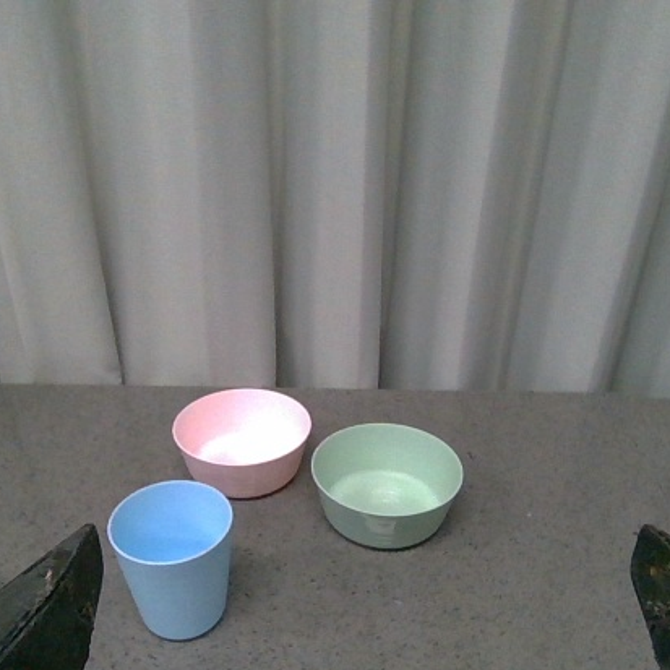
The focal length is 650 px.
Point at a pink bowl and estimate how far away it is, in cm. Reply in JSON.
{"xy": [240, 438], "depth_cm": 60.9}
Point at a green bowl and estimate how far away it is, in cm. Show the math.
Location: (388, 479)
Edge pixels: (317, 485), (459, 485)
Size in pixels = 459 - 317 = 142 px
Actual size ≈ 11.3 cm
Depth = focal length × actual size / size in pixels = 650 × 11.3 / 142 = 51.7 cm
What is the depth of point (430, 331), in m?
0.71
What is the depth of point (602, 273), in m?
0.64
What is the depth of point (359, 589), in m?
0.46
